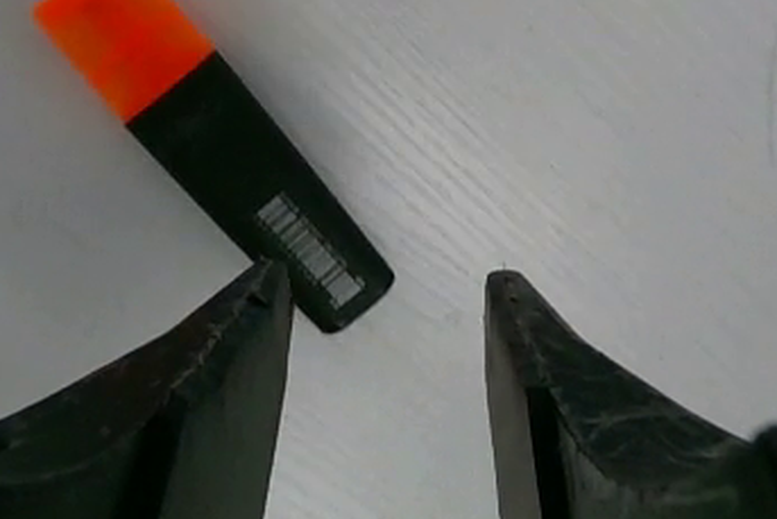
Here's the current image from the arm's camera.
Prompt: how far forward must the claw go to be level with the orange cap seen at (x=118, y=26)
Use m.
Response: ~0.070 m

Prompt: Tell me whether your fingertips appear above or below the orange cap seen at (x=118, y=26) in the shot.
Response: below

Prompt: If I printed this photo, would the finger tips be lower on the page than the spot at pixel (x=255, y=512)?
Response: no

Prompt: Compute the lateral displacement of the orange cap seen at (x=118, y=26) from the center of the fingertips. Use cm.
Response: 6.1 cm to the left

